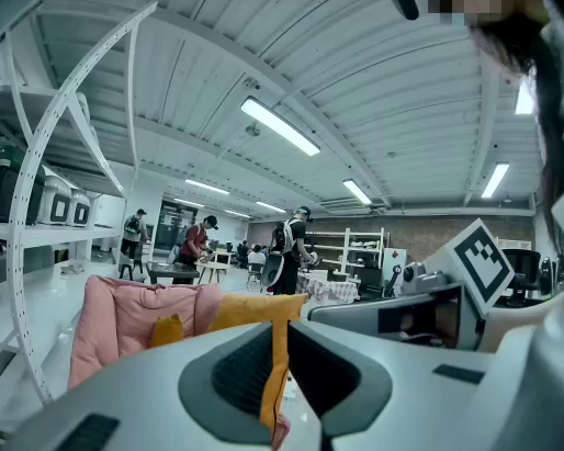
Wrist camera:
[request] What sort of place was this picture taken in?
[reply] It is a large indoor workshop-like room with shelves, tables and people working.
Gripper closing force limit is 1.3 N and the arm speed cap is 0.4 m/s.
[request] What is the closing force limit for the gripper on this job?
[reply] The gripper's closing force limit is 1.3 N.
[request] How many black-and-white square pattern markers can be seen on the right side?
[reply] Just one.
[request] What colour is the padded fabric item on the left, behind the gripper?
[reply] The padded fabric item is pink.
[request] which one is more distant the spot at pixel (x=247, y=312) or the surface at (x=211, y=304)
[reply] The surface at (x=211, y=304)
